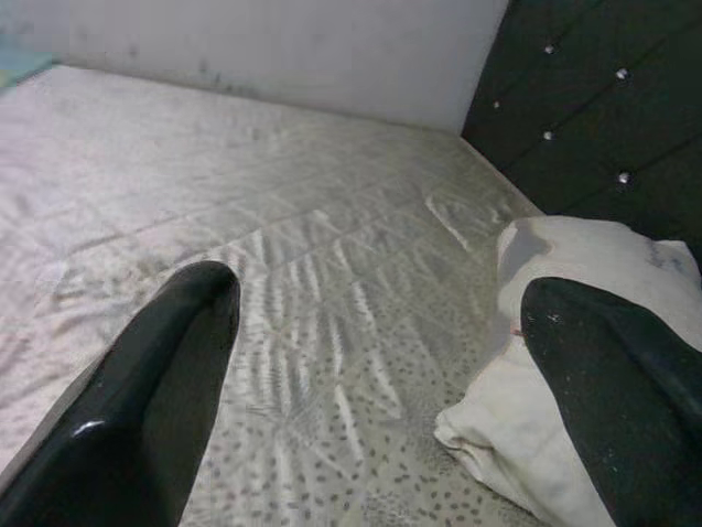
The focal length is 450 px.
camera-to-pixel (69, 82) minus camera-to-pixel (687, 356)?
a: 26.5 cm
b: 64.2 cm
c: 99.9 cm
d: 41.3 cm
c: 99.9 cm
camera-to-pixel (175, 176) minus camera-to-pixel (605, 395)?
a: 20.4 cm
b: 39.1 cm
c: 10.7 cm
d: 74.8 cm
d: 74.8 cm
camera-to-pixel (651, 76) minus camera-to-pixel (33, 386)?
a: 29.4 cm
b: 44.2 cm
b: 44.2 cm
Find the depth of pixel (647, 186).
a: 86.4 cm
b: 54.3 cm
a: 86.4 cm
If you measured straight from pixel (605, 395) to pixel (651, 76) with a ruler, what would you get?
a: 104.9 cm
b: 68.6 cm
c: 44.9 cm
a: 104.9 cm
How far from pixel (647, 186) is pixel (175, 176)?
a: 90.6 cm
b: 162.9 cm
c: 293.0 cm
a: 90.6 cm
